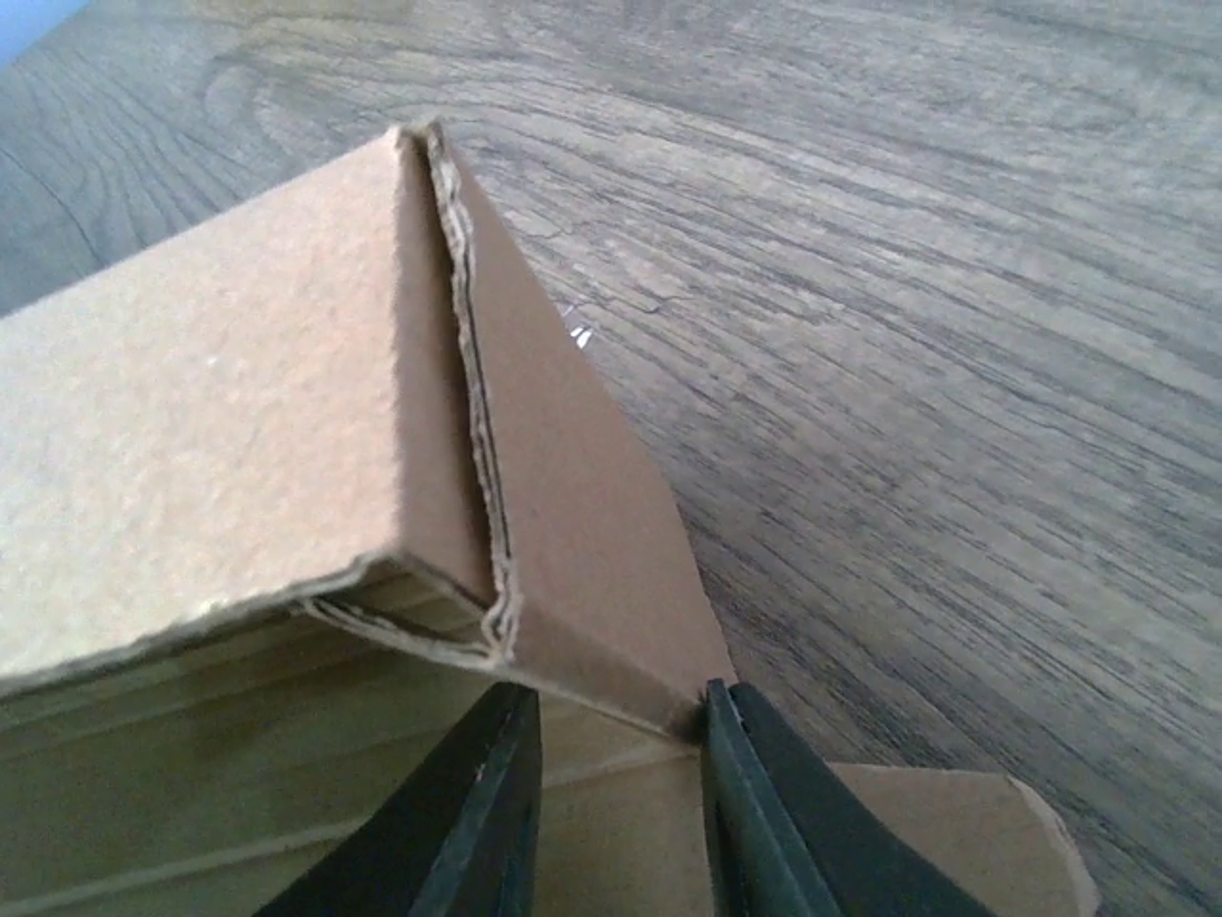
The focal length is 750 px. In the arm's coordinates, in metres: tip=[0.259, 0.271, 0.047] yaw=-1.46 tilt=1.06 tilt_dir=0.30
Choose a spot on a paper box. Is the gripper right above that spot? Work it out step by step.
Paper box: at (333, 488)
Going straight down, the gripper lands at: (619, 727)
Offset right in the picture ~ -0.001 m
Offset up in the picture ~ 0.000 m
Picture right, in the arm's axes = (cos(yaw), sin(yaw)) = (cos(-1.46), sin(-1.46)) = (0.111, -0.994)
Picture up, in the arm's axes = (-sin(yaw), cos(yaw)) = (0.994, 0.111)
Move = offset right * picture right + offset up * picture up = -0.001 * (0.111, -0.994) + 0.000 * (0.994, 0.111) = (0.000, 0.001) m
New position = tip + move = (0.259, 0.271) + (0.000, 0.001) = (0.259, 0.272) m
Length of the move = sqrt(0.000**2 + 0.001**2) = 0.001 m
Lined up (within 0.02 m)? 0.001 < 0.02, so yes
